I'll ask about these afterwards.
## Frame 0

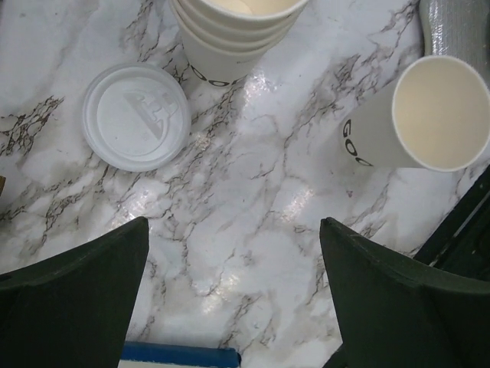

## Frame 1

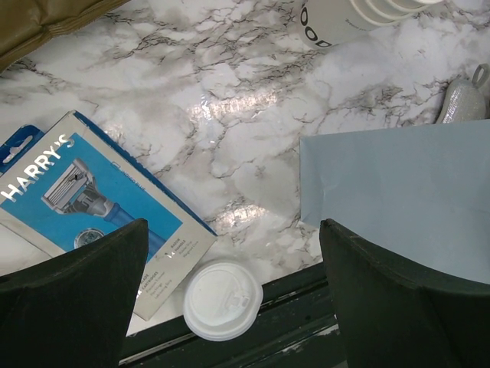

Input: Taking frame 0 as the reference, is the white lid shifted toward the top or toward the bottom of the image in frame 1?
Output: Toward the bottom.
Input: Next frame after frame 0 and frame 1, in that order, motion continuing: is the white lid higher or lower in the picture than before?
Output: Lower.
